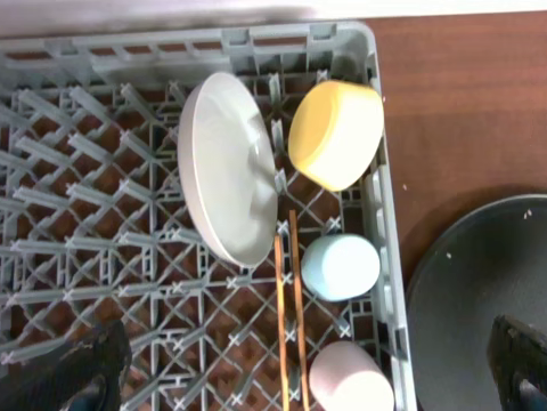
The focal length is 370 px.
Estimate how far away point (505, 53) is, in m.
0.51
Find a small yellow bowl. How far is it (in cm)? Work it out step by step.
Location: (337, 125)
Edge pixels: (312, 179), (359, 85)
Size in the image = √((359 − 312)² + (179 − 85)²) = 105 px
Real size ≈ 10.4 cm
Distance from the camera = focal length × real size ÷ size in the image = 370 × 10.4 ÷ 105 = 36.6 cm
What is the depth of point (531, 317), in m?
0.45
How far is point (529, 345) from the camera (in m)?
0.08
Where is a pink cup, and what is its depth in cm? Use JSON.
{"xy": [350, 384], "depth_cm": 33.3}
